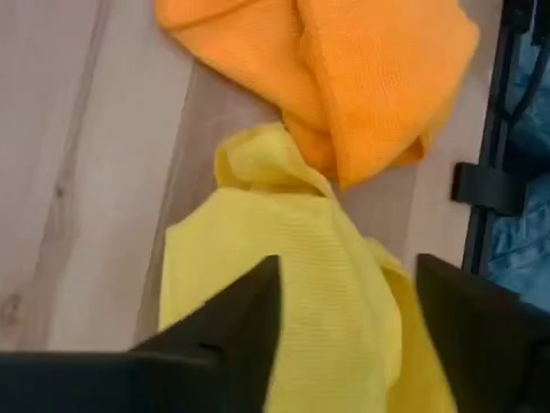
### What is the separation between the fingertips and the yellow towel located at (356, 363) (cm)?
3.9

### Is the orange towel located at (353, 62) left or right of the gripper, and by how much (cm)? Positive means left.
-0.9

### How far does the arm still need to advance before the fingertips are even with the orange towel located at (353, 62) (cm)?
9.6

